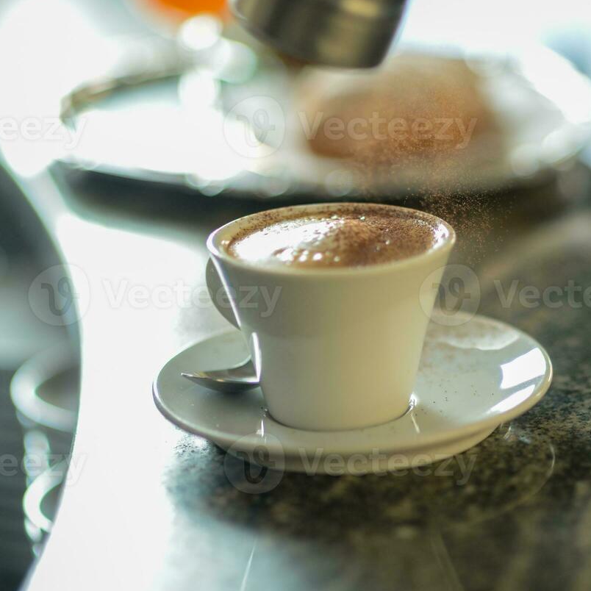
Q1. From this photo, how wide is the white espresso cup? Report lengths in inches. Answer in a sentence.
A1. It measures about 3.3 inches.

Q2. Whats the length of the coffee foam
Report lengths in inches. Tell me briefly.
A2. 3.2 inches, roughly.

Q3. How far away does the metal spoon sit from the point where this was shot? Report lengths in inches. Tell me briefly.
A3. About 23.8 inches.

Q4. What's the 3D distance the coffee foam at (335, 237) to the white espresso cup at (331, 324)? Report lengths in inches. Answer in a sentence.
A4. The distance is about 1.3 inches.

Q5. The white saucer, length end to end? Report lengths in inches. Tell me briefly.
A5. Around 5.5 inches long.

